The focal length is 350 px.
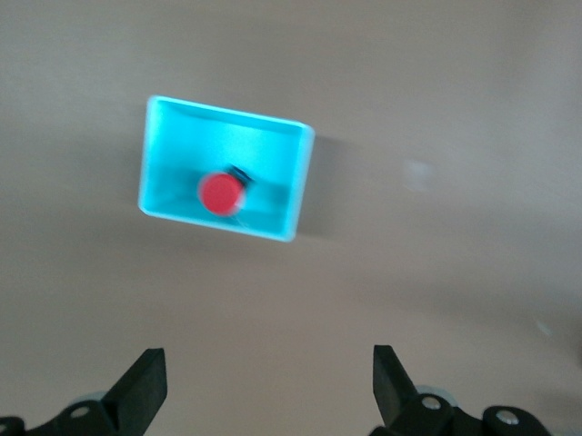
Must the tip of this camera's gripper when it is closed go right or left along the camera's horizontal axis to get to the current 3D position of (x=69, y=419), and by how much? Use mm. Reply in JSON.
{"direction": "left", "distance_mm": 54}

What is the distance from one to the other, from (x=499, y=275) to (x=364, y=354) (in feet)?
0.613

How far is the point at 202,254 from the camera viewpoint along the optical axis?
41.3 centimetres

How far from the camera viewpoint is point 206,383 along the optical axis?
448 mm

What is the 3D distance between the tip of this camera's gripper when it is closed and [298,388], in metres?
0.320

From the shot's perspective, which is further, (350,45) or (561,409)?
(561,409)

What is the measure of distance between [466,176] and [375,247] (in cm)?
12.7

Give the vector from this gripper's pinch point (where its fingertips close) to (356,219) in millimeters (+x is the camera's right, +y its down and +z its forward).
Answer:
(82, -65, 237)

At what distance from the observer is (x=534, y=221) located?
15.66 inches

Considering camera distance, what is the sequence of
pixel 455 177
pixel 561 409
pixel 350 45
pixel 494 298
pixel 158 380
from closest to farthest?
pixel 158 380, pixel 350 45, pixel 455 177, pixel 494 298, pixel 561 409

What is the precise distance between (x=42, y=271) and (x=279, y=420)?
349mm

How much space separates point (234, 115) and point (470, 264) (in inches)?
12.31

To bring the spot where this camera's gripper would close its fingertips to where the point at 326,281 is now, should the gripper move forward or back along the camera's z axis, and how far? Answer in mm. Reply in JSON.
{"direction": "forward", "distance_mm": 252}

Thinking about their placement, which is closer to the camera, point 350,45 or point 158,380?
point 158,380

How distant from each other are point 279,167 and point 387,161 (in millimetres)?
119

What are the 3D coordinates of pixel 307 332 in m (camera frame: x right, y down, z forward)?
(0.017, 0.136, 0.431)

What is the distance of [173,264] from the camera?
416 mm

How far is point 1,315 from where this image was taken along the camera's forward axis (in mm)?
434

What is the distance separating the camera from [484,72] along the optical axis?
14.41 inches

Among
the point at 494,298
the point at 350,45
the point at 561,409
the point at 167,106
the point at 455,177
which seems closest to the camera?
the point at 167,106

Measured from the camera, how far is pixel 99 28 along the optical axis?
36.4 centimetres

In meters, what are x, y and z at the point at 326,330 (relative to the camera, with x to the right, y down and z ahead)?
(0.040, 0.132, 0.430)

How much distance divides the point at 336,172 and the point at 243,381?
0.288 metres

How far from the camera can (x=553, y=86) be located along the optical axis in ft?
1.206

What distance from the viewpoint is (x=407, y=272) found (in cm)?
41.3

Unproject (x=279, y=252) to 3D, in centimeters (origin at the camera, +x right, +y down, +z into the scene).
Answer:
(-1.6, 3.5, 41.1)

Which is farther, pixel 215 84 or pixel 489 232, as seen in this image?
pixel 489 232
